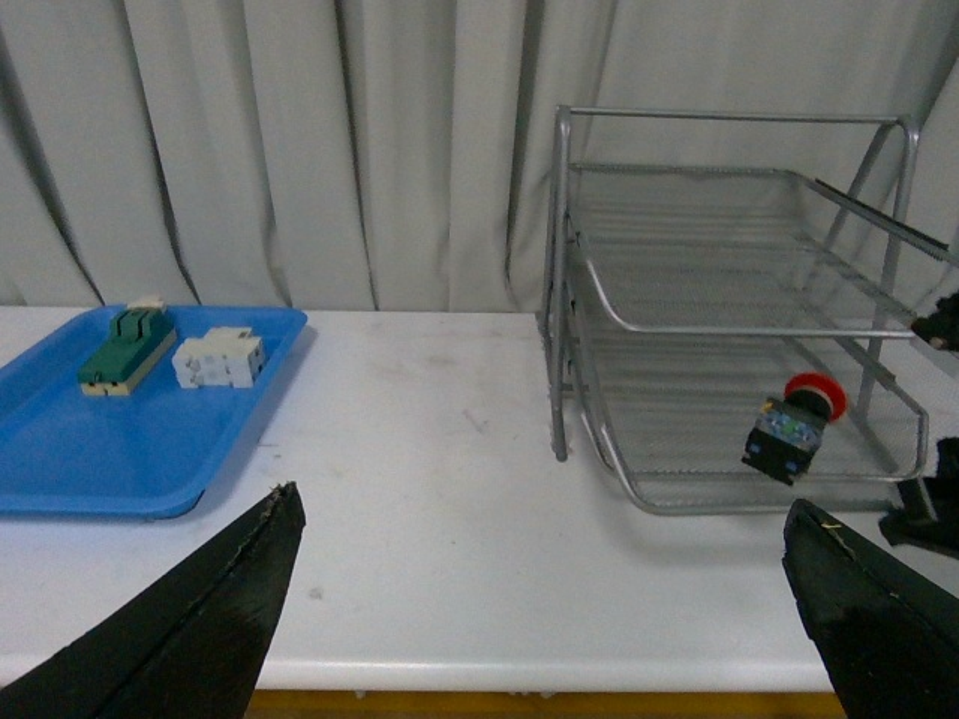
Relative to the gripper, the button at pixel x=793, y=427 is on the right.
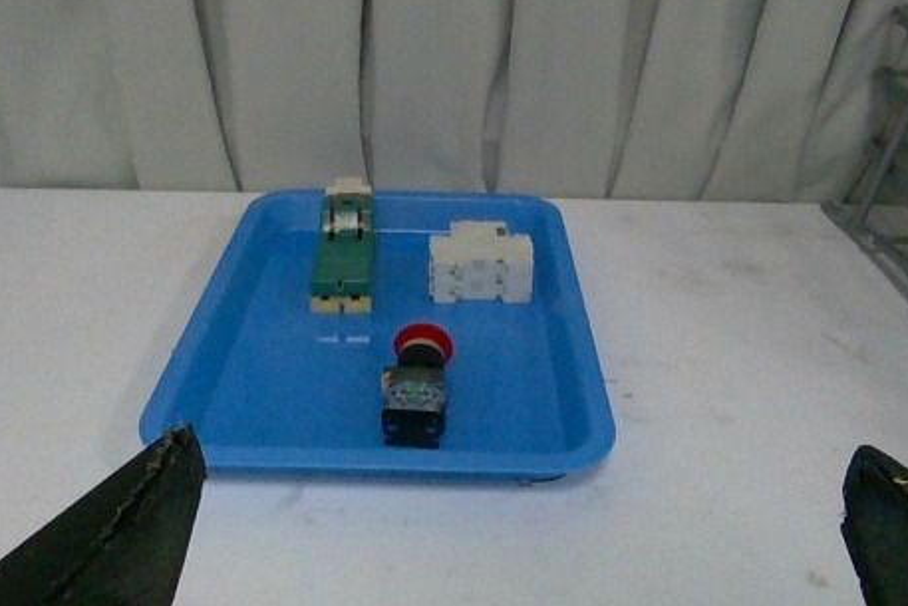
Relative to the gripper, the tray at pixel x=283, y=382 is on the left.
